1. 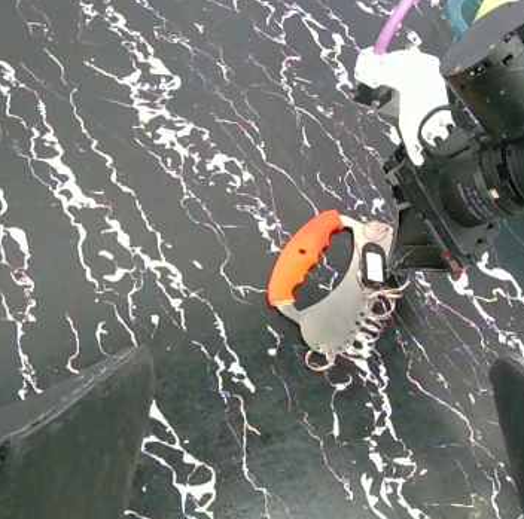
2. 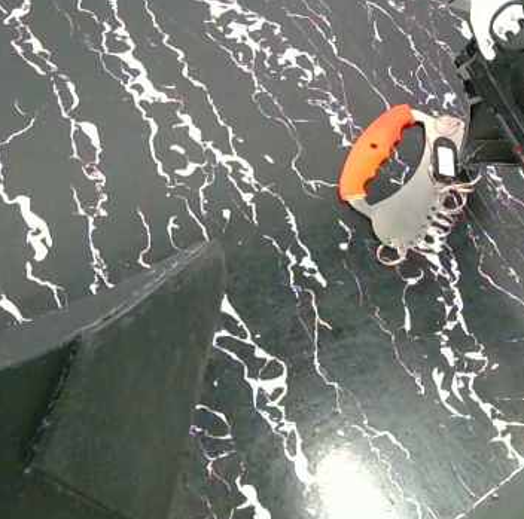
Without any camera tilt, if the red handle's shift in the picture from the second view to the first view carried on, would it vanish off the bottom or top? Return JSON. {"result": "bottom"}
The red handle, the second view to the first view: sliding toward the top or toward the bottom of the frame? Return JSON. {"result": "toward the bottom"}
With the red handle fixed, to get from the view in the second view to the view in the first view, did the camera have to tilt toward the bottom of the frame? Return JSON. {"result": "no"}
